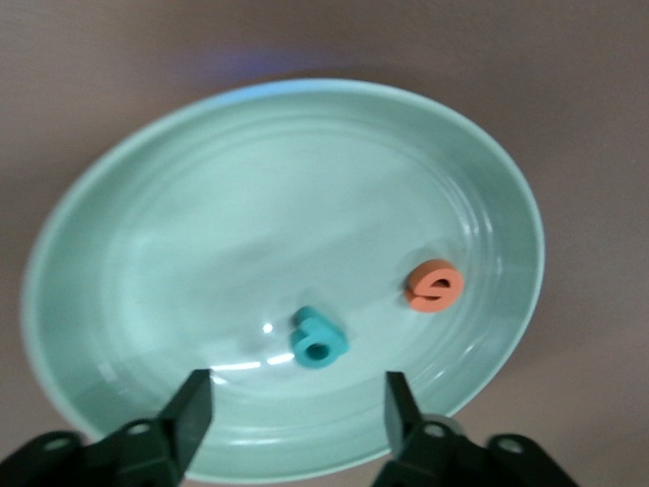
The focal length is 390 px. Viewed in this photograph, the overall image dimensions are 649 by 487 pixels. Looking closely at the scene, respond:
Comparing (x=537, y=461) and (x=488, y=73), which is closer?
(x=537, y=461)

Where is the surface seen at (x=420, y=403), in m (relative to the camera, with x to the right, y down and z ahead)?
(0.050, 0.085, 0.209)

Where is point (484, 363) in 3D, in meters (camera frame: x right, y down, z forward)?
(0.077, 0.058, 0.192)

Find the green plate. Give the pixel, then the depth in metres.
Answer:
(152, 232), 0.144 metres

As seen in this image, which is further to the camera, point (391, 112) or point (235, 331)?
point (235, 331)

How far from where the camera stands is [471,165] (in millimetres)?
140

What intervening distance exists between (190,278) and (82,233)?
4.3 cm

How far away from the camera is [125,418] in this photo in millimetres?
171

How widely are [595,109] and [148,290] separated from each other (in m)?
0.193

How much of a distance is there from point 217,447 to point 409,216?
15.0cm

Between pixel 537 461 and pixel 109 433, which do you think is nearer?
pixel 537 461

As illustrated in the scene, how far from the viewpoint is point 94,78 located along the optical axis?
0.118m

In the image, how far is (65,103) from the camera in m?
0.120

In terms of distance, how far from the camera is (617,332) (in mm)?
240

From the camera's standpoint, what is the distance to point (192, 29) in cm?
11.6

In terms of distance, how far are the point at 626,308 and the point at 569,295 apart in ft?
0.153

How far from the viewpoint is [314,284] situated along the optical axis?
17.2cm

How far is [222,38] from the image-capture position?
119mm
